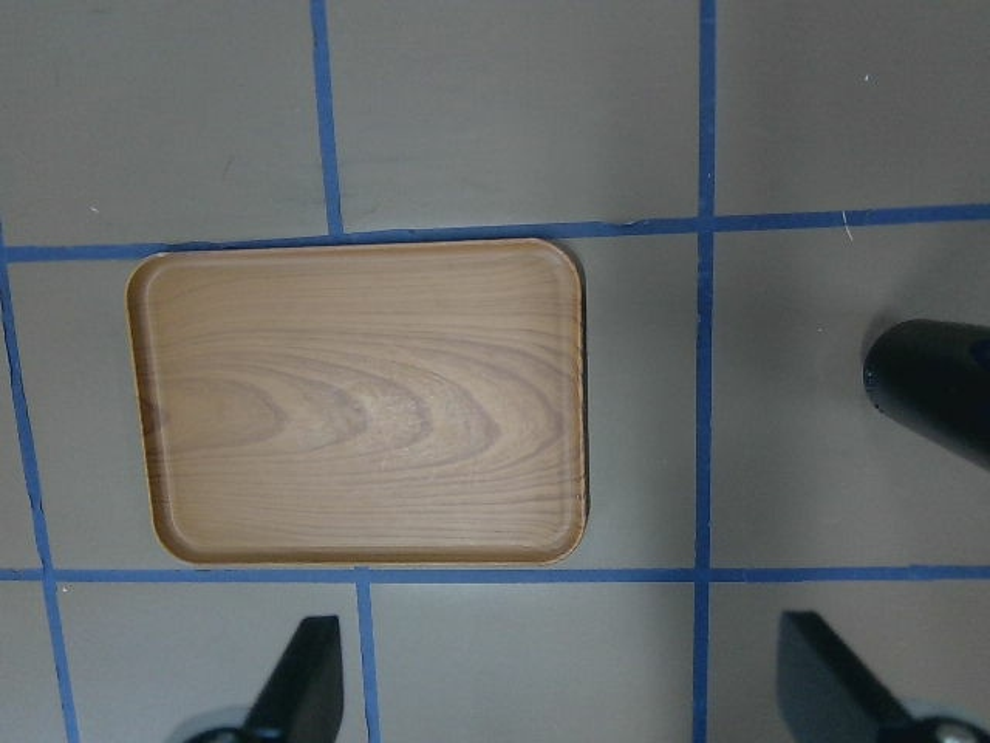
How big a vertical shift, in the gripper's frame, aims the gripper at the tray near (373, 403) in centimetres? Tell me briefly.
Just 0.2 centimetres up.
How big is the sideways gap from the hand to the tray near (373, 403), and which way in centimetres? Answer in a sentence.
My estimate is 9.9 centimetres left.
Report the distance the tray near (373, 403) lies ahead of the fingertips along the gripper's heading. [centimetres] Tell me briefly.
33.5 centimetres from the fingertips.
